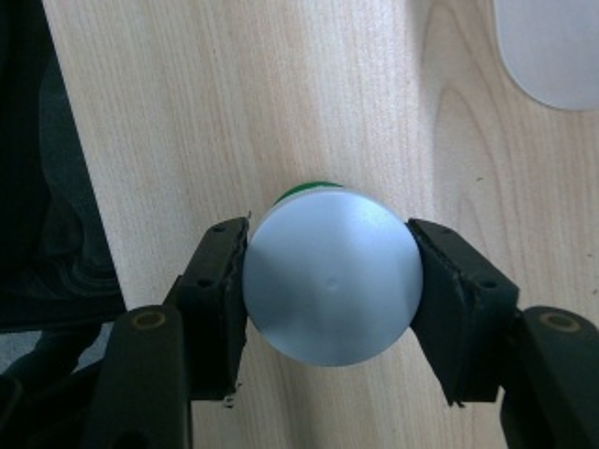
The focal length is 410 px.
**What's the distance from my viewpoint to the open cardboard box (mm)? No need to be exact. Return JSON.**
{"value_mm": null}

**Measure point column 414, row 165 to the silver-topped can at column 330, row 281, straight line. [mm] No need to be exact. Return JSON.**
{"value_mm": 77}

